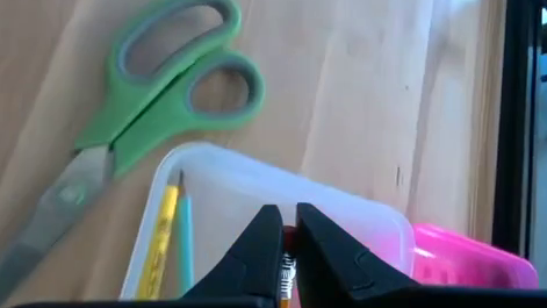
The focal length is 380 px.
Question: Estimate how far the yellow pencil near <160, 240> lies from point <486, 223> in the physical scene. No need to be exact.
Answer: 25 centimeters

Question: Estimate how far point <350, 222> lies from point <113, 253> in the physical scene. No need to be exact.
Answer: 12 centimeters

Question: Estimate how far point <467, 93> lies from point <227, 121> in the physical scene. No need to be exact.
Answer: 22 centimeters

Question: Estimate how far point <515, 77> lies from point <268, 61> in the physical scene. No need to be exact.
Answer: 25 centimeters

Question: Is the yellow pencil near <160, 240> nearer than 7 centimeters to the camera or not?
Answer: no

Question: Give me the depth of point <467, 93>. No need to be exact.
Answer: 31 centimeters

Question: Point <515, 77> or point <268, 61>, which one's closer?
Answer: point <268, 61>

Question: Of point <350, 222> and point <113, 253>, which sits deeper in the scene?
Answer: point <350, 222>

